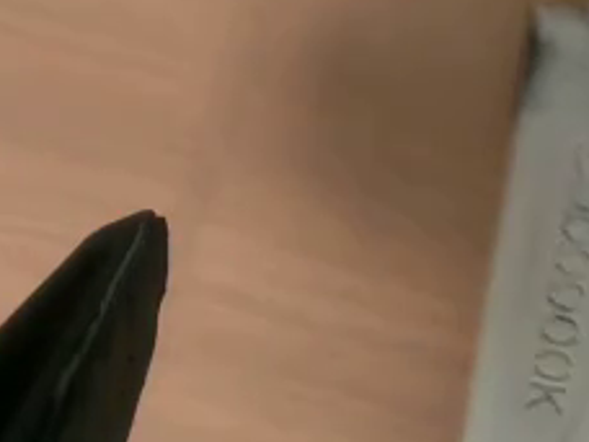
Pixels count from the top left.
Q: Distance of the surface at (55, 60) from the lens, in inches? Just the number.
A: 9.7
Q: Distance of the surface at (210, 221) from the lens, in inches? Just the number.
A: 8.9
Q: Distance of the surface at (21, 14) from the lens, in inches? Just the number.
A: 9.9
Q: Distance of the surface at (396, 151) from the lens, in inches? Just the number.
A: 8.6
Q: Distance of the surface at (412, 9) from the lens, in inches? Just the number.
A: 8.9
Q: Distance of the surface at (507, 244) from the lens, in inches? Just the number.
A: 8.0
